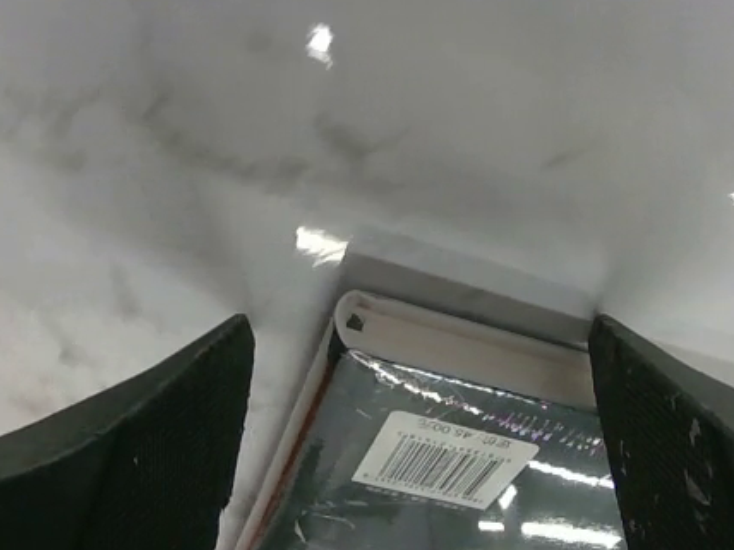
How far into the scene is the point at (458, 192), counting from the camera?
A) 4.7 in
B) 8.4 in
A
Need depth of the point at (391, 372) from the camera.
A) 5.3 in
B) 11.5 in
A
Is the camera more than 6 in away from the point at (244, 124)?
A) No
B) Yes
A
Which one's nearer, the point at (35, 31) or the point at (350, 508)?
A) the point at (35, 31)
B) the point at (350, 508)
A
